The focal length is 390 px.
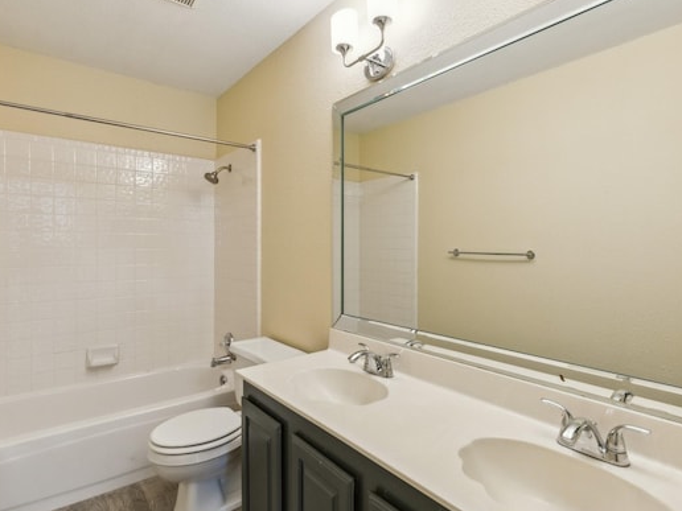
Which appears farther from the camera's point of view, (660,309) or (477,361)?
(477,361)

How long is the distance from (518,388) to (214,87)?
280cm

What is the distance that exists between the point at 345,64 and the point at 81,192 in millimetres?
1971

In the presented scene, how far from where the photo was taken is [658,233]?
867 millimetres

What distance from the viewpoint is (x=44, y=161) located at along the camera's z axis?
8.25 ft

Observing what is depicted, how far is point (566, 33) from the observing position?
1.04m

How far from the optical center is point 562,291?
3.48 feet

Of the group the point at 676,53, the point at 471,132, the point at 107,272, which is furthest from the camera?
the point at 107,272

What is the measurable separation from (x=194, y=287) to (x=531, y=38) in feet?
8.78

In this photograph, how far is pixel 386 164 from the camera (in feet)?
5.38

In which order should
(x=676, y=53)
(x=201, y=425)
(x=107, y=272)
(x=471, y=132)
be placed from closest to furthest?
(x=676, y=53) < (x=471, y=132) < (x=201, y=425) < (x=107, y=272)

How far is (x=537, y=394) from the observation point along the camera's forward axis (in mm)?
1024

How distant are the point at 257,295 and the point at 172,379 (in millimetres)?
968

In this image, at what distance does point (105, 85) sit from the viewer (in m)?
2.69

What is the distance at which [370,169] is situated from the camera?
1711 mm

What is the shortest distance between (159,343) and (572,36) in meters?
2.94

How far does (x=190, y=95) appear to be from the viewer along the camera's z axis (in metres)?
3.00

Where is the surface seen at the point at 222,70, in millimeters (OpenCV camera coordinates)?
(-761, -1208, 2610)

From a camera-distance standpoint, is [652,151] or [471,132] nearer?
[652,151]

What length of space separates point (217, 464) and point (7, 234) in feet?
6.01

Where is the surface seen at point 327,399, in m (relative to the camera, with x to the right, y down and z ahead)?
(-0.05, 0.55, 1.50)

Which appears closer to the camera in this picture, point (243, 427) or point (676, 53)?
point (676, 53)

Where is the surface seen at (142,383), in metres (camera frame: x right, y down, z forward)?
(-1.32, 0.86, 2.73)
